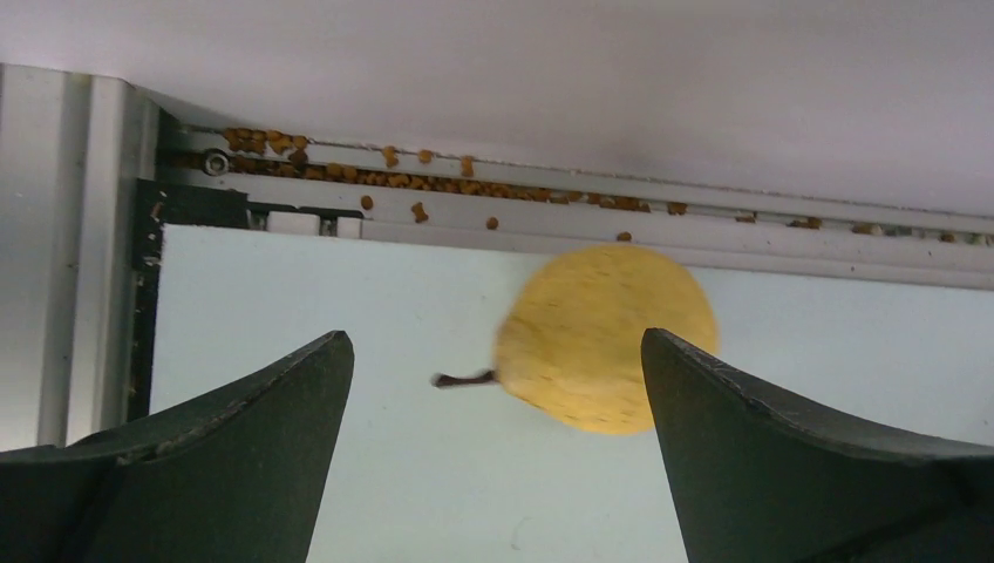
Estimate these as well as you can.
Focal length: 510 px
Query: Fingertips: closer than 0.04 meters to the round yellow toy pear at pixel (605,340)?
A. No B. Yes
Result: A
